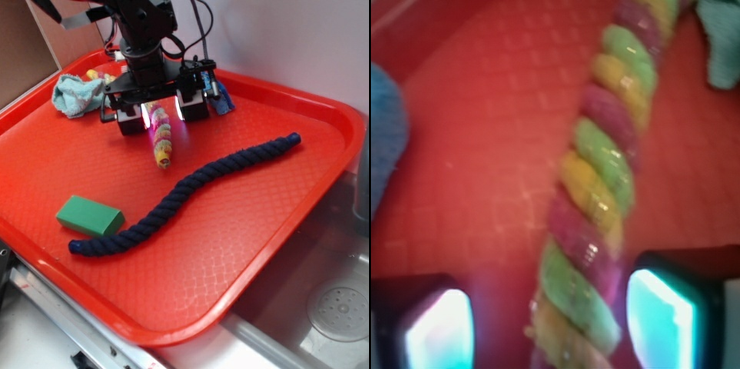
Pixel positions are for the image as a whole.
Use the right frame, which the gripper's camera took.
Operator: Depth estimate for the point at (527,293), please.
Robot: It's 6.2cm away.
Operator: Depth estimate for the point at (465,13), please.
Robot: It's 7.9cm away.
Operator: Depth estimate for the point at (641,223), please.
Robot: It's 6.8cm away.
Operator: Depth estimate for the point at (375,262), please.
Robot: It's 6.1cm away.
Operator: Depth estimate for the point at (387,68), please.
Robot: It's 7.1cm away.
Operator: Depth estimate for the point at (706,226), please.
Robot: It's 6.9cm away.
